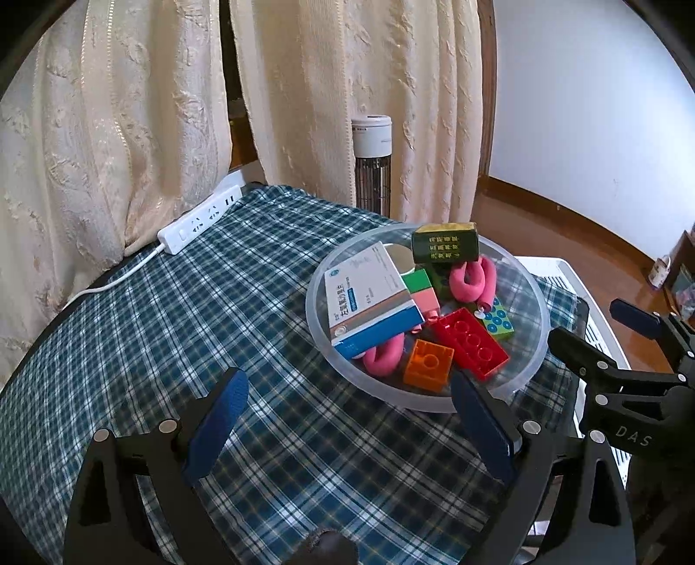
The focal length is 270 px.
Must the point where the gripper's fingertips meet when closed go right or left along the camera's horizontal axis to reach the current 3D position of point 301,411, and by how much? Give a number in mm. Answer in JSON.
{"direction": "left", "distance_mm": 36}

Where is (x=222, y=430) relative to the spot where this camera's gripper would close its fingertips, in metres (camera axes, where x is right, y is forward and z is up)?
(-0.045, -0.051, -0.014)

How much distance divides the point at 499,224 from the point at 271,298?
2033mm

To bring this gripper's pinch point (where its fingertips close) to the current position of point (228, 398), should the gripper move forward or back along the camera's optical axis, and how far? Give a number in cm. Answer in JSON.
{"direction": "back", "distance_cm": 4.1}

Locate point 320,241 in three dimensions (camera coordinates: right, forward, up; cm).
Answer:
(-3.7, 34.6, 6.9)

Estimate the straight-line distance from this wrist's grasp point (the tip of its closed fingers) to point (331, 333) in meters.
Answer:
0.059

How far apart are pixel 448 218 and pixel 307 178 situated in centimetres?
92.0

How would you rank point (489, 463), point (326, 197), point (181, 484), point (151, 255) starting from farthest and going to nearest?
point (326, 197)
point (151, 255)
point (489, 463)
point (181, 484)

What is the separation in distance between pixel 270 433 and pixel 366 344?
10.1 centimetres

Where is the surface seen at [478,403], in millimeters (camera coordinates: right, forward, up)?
(46, 82, -39)

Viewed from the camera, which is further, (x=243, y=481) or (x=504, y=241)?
(x=504, y=241)

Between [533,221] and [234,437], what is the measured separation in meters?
2.464

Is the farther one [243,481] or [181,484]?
[243,481]

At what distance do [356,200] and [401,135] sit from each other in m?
0.306

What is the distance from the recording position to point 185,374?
0.215 m

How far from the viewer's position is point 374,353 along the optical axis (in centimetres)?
20.4

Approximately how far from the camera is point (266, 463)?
16.0 cm

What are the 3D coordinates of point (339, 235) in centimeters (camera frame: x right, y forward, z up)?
(-1.3, 35.5, 8.0)

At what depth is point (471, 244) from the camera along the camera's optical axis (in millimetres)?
227

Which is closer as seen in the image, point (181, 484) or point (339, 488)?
point (181, 484)

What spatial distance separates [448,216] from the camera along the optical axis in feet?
4.516

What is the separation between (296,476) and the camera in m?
0.153

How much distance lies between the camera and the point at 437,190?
115.6 cm

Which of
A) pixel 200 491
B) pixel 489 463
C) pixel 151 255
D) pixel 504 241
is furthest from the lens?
pixel 504 241

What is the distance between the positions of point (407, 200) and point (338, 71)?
0.568 metres

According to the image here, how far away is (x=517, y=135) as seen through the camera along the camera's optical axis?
1676 mm

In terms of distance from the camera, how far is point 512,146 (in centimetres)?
177.5
